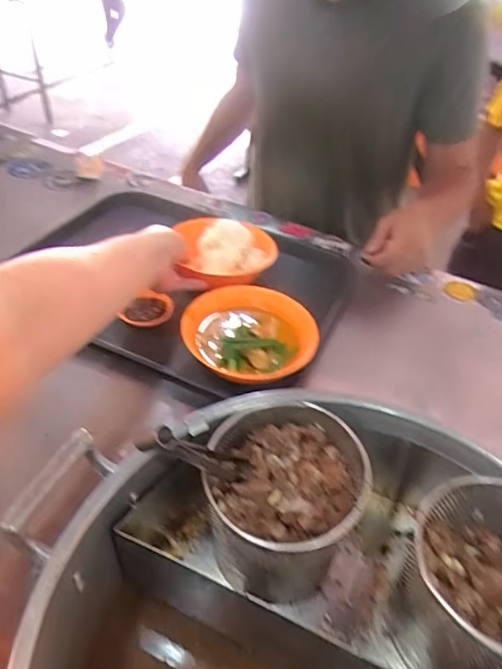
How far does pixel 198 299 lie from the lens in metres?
0.63

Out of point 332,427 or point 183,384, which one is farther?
point 183,384

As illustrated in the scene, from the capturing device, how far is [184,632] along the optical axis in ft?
1.77

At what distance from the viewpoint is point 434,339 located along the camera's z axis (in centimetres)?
74.0

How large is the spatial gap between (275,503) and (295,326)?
0.23m

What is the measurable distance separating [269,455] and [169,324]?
243 mm

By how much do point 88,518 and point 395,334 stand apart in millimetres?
506

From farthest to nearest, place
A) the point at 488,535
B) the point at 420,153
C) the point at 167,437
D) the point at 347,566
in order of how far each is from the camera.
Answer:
1. the point at 420,153
2. the point at 347,566
3. the point at 488,535
4. the point at 167,437

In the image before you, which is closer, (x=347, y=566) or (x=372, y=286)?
(x=347, y=566)

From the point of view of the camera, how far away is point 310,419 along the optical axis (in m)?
0.51

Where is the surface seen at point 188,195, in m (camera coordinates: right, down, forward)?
(-0.118, -0.262, 0.933)

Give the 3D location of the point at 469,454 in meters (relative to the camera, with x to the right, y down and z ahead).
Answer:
(0.214, 0.117, 0.483)

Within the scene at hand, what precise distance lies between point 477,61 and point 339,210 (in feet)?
1.47

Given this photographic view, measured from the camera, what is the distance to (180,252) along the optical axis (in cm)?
56.7

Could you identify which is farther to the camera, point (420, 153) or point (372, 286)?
point (420, 153)

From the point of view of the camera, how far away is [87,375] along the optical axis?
58.9 centimetres

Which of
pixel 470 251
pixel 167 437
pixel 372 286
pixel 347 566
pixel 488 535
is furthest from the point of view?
pixel 470 251

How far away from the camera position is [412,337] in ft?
2.43

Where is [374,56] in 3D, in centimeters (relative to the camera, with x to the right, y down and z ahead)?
(18.6, -41.8, 74.4)

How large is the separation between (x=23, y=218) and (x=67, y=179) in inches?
4.76

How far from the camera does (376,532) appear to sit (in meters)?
0.57

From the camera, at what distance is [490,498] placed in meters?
0.46

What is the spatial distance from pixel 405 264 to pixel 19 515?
56.9 cm
